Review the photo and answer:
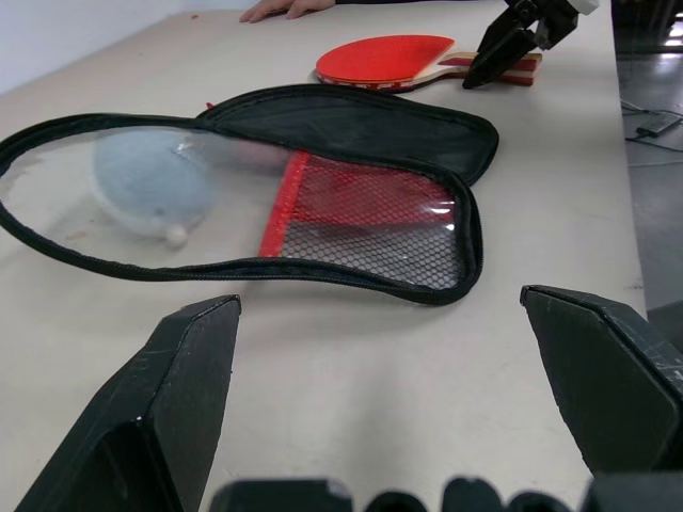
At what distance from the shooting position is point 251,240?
0.252 metres

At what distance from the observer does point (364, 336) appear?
199 mm

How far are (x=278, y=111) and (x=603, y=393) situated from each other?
1.254 ft

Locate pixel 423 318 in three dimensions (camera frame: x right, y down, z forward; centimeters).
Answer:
(4.2, 2.7, 20.3)

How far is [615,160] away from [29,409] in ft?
1.235

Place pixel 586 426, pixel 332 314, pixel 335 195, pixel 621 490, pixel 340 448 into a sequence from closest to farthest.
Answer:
pixel 621 490, pixel 586 426, pixel 340 448, pixel 332 314, pixel 335 195

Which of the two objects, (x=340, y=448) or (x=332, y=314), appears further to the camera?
(x=332, y=314)

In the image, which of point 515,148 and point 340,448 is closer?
point 340,448

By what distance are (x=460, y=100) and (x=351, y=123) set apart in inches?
4.01

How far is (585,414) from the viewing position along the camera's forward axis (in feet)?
0.255

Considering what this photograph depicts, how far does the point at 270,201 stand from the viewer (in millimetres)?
274

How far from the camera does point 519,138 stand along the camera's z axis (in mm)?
315

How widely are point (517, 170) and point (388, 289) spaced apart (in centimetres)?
14.9

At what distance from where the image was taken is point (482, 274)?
0.719 feet

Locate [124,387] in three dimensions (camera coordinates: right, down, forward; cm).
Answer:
(-3.2, 1.9, 6.2)

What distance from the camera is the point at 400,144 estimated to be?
1.104ft

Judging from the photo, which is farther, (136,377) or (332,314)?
(332,314)

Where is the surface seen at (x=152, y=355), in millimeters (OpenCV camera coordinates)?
(-30, 15, 68)

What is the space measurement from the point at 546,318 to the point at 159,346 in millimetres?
81

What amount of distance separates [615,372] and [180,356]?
7.3 cm

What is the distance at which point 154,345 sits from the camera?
71mm

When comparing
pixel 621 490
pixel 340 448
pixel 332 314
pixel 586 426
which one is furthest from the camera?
pixel 332 314

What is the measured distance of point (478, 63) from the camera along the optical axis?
0.393 metres
